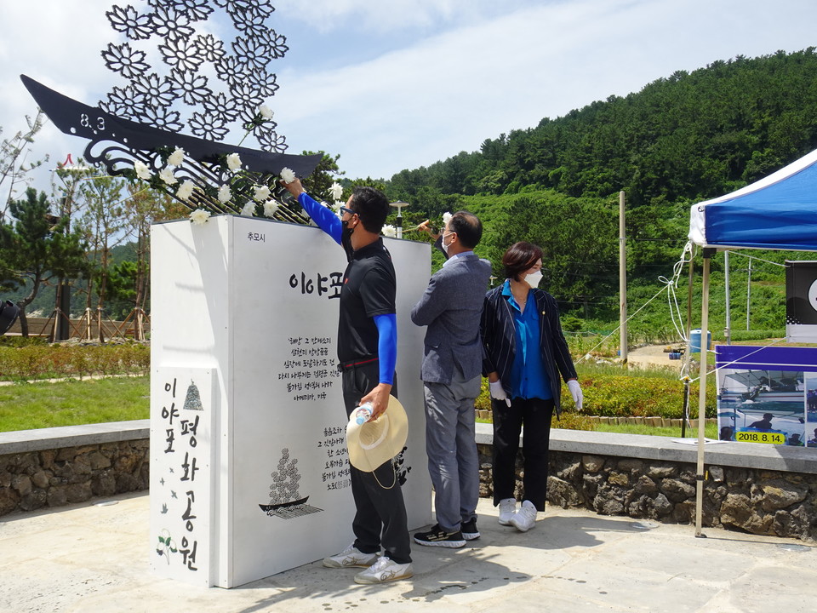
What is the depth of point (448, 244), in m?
4.375
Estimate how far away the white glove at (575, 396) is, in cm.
466.0
